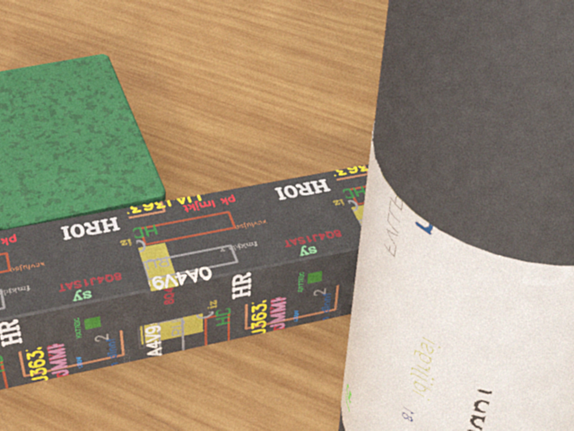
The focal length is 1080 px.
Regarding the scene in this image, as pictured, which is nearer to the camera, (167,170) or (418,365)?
(418,365)

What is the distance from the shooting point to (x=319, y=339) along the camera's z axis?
0.44 meters

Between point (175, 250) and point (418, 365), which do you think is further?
point (175, 250)

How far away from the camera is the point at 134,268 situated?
16.25 inches

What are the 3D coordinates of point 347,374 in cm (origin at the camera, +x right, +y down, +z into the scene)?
(2.0, 5.1, 35.0)

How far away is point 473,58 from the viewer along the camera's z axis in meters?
0.23

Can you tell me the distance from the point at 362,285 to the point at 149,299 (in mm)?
120

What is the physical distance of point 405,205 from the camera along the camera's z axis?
0.894ft

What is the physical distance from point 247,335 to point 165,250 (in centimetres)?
5.1

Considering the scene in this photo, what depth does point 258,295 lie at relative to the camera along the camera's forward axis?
1.398 feet

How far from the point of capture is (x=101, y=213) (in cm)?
43.5

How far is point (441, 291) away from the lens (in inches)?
10.93

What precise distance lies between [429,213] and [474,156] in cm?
2.5

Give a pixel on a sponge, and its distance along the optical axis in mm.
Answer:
[58,143], 468 mm

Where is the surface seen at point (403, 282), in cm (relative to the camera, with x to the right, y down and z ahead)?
(3.1, 1.8, 28.7)

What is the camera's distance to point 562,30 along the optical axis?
8.52 inches

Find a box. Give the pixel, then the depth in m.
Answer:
(148, 279), 0.409 m

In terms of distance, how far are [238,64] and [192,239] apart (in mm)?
181
